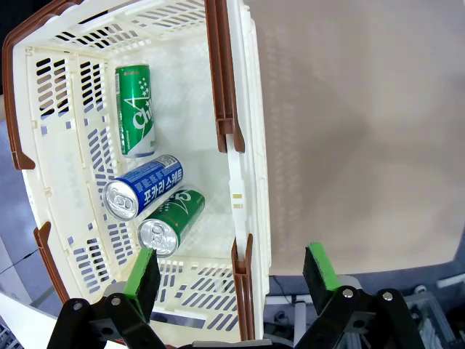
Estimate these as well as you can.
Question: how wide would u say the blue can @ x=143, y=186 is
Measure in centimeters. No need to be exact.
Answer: About 5cm

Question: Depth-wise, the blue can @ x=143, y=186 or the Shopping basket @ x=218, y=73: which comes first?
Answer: The Shopping basket

